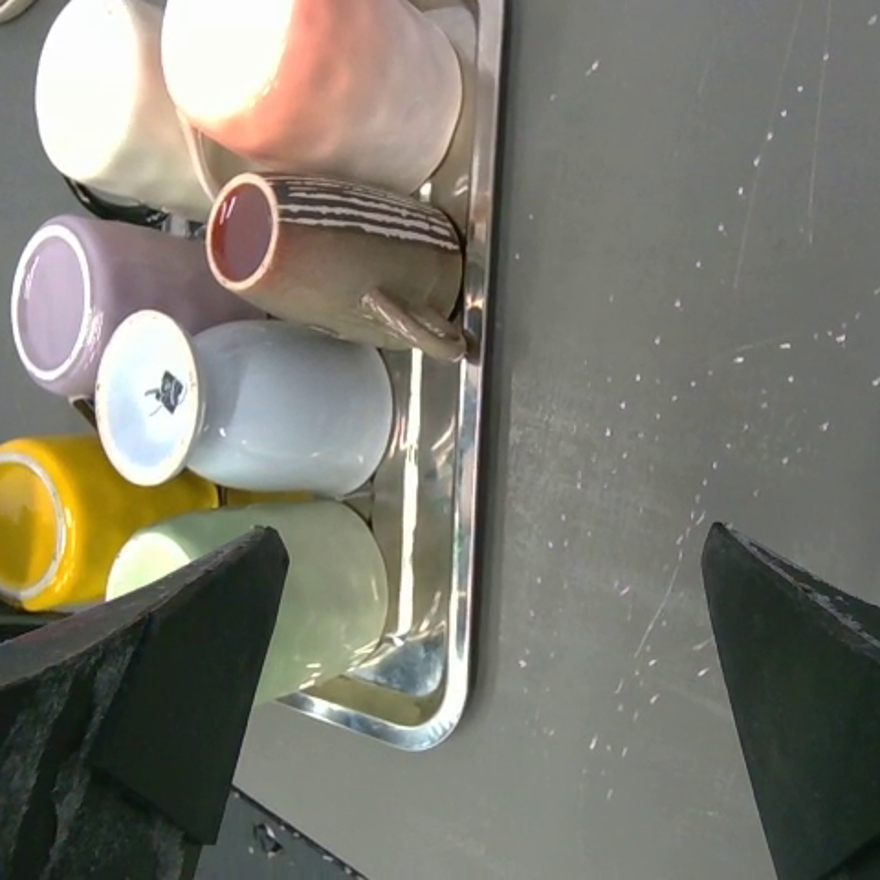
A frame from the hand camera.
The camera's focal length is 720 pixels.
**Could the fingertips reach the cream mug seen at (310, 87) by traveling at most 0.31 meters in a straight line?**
Yes.

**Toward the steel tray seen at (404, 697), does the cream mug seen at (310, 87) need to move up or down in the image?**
Down.

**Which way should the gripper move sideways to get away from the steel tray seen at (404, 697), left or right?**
Right.

